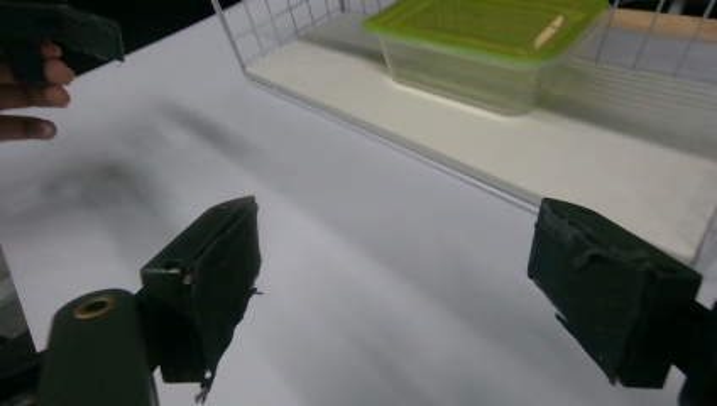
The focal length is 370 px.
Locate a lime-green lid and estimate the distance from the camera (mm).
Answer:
(492, 44), 239 mm

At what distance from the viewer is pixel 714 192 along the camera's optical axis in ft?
0.634

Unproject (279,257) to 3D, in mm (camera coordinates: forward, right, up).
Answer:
(227, -48, -34)

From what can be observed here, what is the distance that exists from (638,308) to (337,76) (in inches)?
12.43

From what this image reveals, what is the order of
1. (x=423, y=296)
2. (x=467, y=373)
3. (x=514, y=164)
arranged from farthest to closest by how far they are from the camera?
(x=514, y=164)
(x=423, y=296)
(x=467, y=373)

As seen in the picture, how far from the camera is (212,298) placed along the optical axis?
70 mm

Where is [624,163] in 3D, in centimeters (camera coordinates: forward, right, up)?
(21.6, 15.8, 2.3)

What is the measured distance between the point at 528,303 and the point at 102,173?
347 millimetres

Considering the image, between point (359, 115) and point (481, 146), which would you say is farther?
point (359, 115)

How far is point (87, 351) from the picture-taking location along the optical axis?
0.173 feet

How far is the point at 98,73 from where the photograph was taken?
0.472 metres

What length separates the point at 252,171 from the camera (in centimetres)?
28.9

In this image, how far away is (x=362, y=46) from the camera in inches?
14.77

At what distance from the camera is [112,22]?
237 millimetres

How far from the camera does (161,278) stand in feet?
0.206

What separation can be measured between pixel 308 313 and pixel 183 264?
0.143 meters

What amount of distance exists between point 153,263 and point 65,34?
0.263m

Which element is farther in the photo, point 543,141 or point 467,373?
point 543,141
